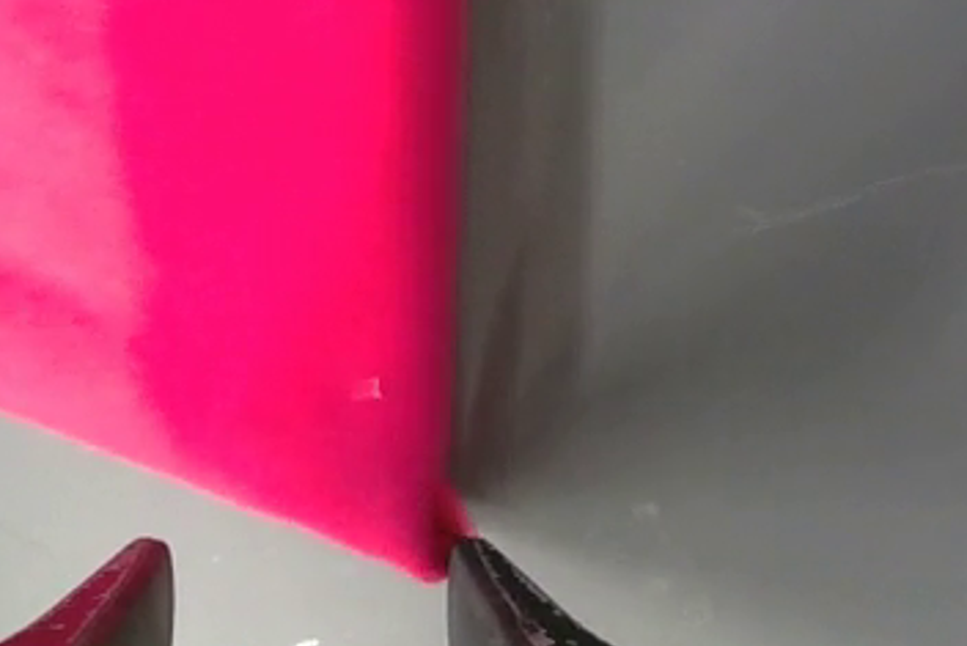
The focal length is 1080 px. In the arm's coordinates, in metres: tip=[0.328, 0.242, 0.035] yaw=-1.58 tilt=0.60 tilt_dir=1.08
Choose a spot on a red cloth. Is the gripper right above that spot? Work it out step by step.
Red cloth: at (9, 72)
Spot straight below the gripper: (324, 538)
Offset right in the image ≈ -0.049 m
Offset up in the image ≈ 0.058 m
Image right, in the arm's axes = (cos(yaw), sin(yaw)) = (cos(-1.58), sin(-1.58)) = (-0.009, -1.000)
Image up, in the arm's axes = (-sin(yaw), cos(yaw)) = (1.000, -0.009)
Move = offset right × image right + offset up × image up = -0.049 × (-0.009, -1.000) + 0.058 × (1.000, -0.009) = (0.058, 0.048) m
New position = tip + move = (0.328, 0.242) + (0.058, 0.048) = (0.386, 0.290) m
Length of the move = √(0.058² + 0.048²) = 0.075 m
Lined up (within 0.02 m)? 0.075 ≥ 0.02, so no
